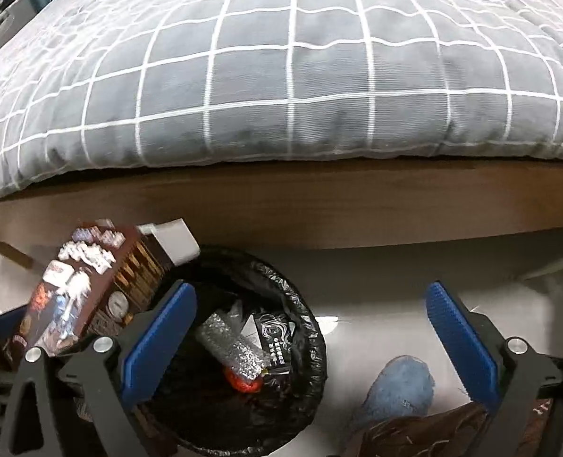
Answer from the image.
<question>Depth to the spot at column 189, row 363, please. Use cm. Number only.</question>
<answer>46</answer>
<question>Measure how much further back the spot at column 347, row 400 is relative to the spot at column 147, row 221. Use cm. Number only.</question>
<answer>19</answer>
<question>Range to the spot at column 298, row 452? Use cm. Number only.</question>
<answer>46</answer>
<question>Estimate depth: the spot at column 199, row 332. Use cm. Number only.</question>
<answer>50</answer>
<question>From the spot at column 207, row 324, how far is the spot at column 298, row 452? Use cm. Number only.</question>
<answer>33</answer>
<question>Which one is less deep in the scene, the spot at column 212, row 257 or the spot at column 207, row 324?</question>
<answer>spot at column 212, row 257</answer>
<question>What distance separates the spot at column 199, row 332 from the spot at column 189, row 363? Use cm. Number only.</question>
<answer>7</answer>
